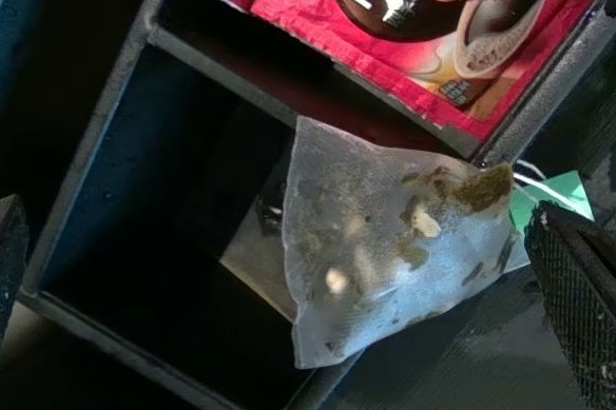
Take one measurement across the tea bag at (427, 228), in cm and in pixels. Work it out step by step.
Physical span ≈ 4.6 cm
Edges: (282, 246), (511, 219)
Apparent span = √((511 − 282)² + (246 − 219)²) = 231 px
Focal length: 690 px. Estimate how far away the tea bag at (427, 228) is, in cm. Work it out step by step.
Distance from the camera = focal length × physical span / apparent span = 690 × 4.6 / 231 = 13.7 cm
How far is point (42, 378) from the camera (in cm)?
19.5
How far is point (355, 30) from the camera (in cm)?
16.7
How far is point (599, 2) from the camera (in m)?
0.13
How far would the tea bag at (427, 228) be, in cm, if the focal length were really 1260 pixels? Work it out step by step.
Distance from the camera = focal length × physical span / apparent span = 1260 × 4.6 / 231 = 25.1 cm
